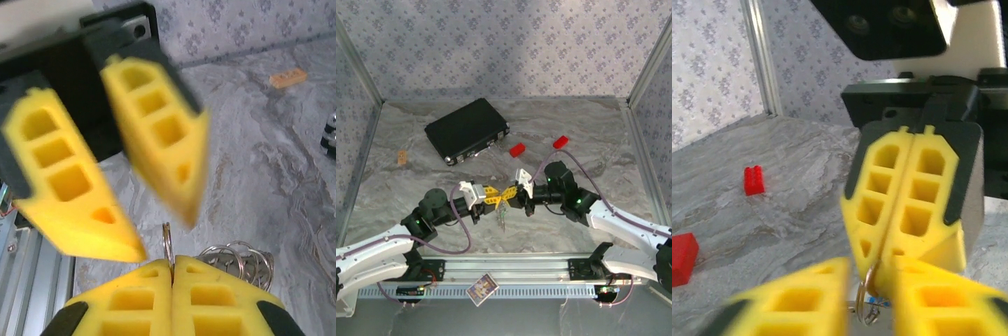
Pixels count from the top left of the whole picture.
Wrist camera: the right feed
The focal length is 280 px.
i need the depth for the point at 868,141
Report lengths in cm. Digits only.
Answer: 12.0
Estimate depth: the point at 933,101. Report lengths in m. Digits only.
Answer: 0.111
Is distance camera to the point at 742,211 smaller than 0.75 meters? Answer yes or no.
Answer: yes
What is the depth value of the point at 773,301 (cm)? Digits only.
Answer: 6.6
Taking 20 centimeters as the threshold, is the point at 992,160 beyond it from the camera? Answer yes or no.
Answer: no
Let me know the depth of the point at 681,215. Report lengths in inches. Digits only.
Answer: 18.1
